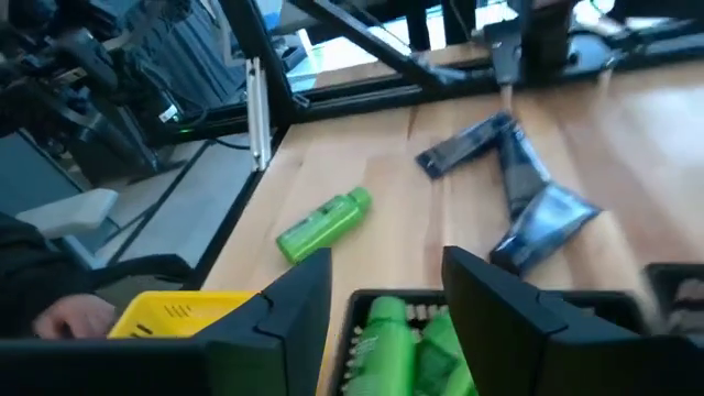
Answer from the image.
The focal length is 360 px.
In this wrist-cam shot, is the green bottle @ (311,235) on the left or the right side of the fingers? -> Left for the green bottle @ (311,235).
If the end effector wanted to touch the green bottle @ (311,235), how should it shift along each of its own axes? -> It's 5.3 cm to the left, 8.7 cm down and 19.0 cm forward.
